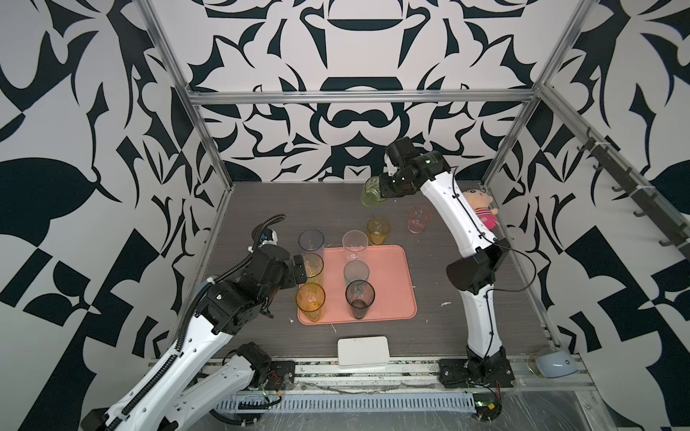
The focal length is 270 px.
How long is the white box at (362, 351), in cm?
14.7
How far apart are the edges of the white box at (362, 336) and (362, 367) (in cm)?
7.7
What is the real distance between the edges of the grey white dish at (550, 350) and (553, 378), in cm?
6.8
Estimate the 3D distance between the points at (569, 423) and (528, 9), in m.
1.119
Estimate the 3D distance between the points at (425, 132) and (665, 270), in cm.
77.6
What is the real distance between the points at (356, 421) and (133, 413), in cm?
51.0
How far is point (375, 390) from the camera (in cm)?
73.4
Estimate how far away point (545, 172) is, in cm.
92.4
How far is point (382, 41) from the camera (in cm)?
83.5
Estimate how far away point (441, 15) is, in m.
0.789
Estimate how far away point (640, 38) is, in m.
0.627
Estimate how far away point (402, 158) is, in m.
0.655
